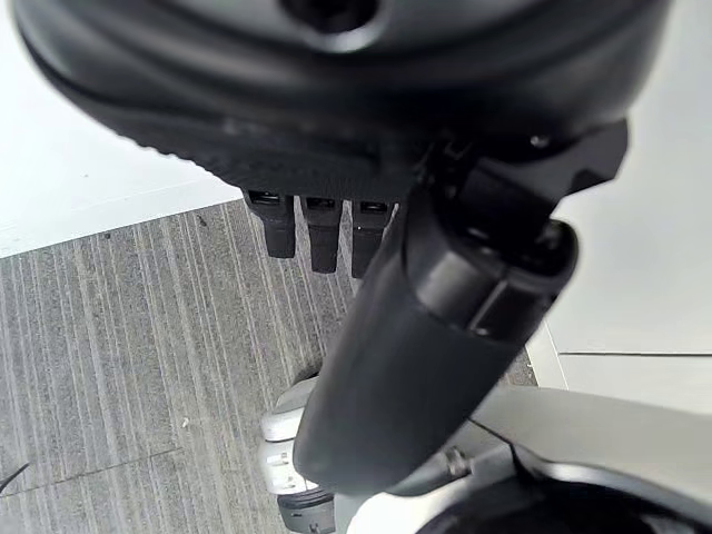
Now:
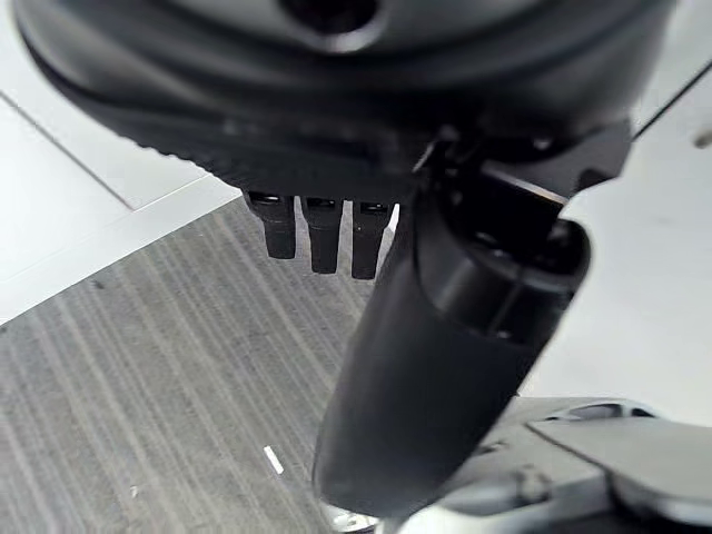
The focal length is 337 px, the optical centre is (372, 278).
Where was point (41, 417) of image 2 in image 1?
[123, 328]
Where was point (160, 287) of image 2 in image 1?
[254, 242]
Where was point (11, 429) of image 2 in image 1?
[94, 331]
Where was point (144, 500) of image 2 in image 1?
[191, 432]
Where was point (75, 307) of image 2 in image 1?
[175, 237]
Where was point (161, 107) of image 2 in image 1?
on the gripper
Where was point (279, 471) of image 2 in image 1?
hidden
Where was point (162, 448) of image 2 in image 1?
[219, 393]
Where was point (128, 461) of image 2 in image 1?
[187, 393]
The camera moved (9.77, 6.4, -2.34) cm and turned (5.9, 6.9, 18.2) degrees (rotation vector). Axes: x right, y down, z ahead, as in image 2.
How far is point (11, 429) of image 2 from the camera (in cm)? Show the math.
Match in image 1: (94, 331)
Lens distortion: too large to triangulate
Estimated depth ≈ 56.2 cm
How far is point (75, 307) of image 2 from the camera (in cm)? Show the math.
Match in image 1: (175, 237)
Lens distortion: small
Corrected for the turn = (175, 237) rotated by (-5.9, -6.9, -18.2) degrees = (118, 345)
Disparity in x = 118 - 75 = 43 px
Pixels from centre = 118 - 372 = -254 px
Depth = (focal length · move right - pixels from centre · move ahead) / disparity = (337 · 9.77 - (-254) · (-2.34)) / 43 = (3292.49 - 594.36) / 43 = 2698.13 / 43 = 62.7 cm
